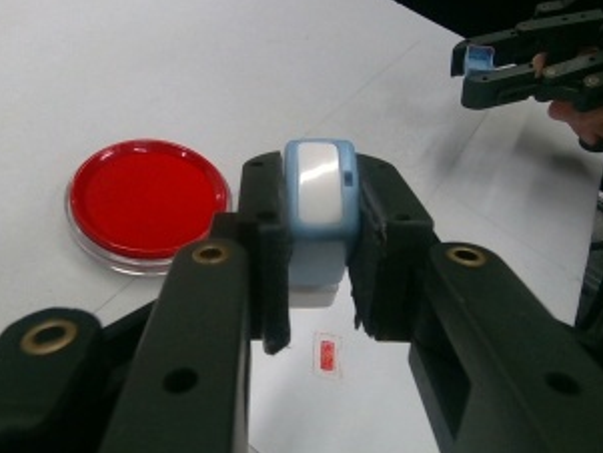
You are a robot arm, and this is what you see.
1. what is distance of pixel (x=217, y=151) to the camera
26 cm
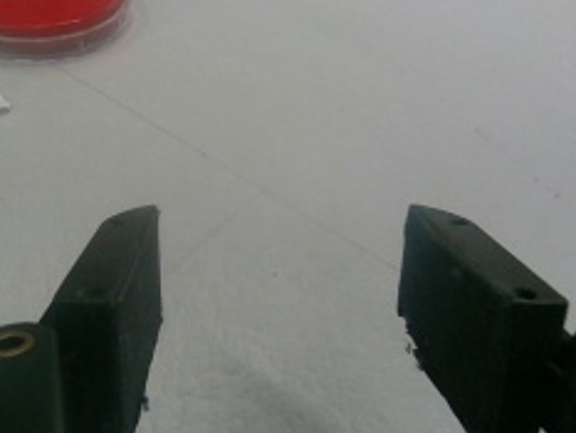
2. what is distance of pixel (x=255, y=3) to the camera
28 cm
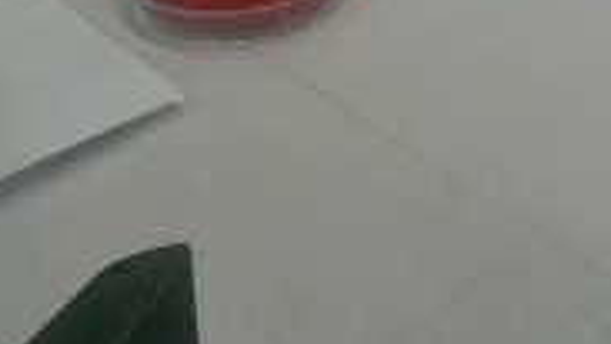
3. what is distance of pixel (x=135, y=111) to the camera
22 cm
